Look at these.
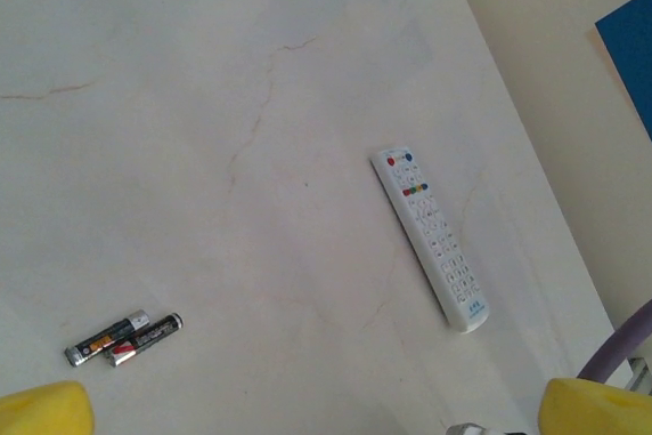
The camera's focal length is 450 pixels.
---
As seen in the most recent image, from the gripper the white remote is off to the right.
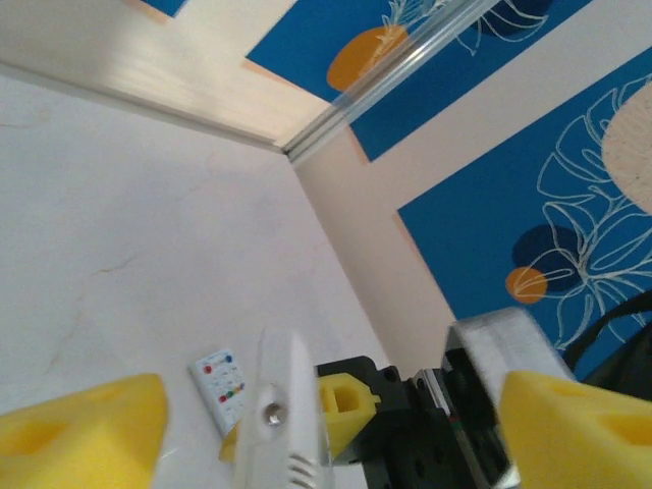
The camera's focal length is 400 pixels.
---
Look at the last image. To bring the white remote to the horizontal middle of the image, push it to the right.
